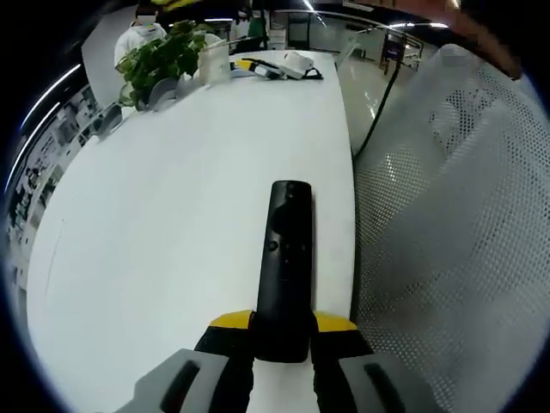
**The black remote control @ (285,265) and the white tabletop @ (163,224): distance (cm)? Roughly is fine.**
Approx. 14 cm

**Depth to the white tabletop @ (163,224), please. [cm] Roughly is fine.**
Approx. 16 cm

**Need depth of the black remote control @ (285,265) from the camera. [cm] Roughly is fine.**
Approx. 12 cm

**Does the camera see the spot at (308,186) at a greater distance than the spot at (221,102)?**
No

